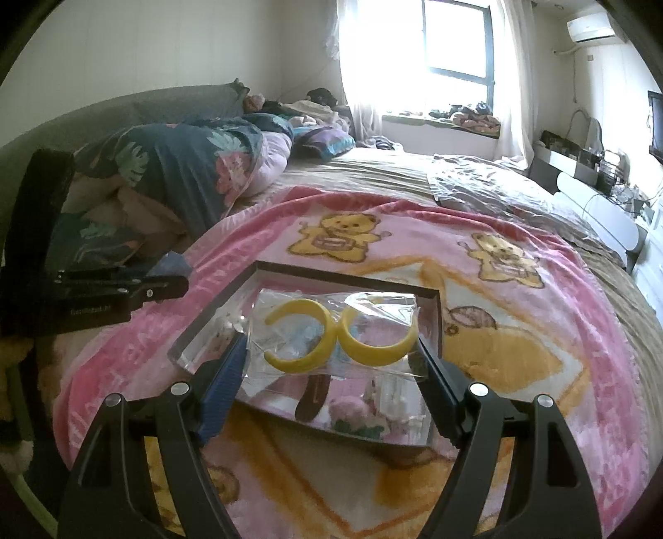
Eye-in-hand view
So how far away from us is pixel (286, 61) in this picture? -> 2.11 m from the camera.
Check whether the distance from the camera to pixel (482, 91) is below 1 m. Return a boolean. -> false
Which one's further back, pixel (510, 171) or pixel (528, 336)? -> I'd go with pixel (510, 171).
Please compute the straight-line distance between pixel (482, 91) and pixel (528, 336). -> 3.32 m or so.
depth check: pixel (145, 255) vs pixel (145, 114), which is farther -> pixel (145, 114)
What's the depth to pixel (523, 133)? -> The camera is 1.65 m from pixel (523, 133).
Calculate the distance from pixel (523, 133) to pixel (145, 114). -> About 3.07 m apart.
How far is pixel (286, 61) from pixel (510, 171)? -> About 2.55 m apart.
